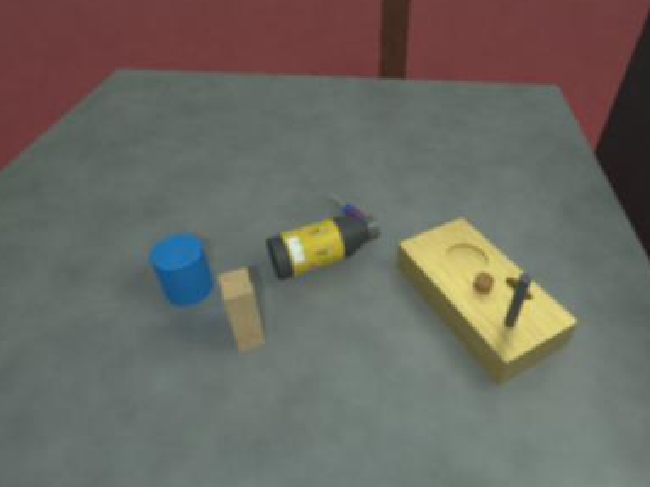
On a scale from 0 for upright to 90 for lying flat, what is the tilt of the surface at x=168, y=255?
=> 90 deg
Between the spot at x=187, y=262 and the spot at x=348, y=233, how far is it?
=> 17.5 cm
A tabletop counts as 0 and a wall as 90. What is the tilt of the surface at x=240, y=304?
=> 89 deg
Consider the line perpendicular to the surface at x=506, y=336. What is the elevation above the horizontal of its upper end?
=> 89 deg
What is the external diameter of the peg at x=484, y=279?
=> 1.9 cm
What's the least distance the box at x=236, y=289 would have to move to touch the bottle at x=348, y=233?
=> 4.8 cm
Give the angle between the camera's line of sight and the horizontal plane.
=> 44 deg
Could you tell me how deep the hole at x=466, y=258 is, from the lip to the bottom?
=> 0.5 cm
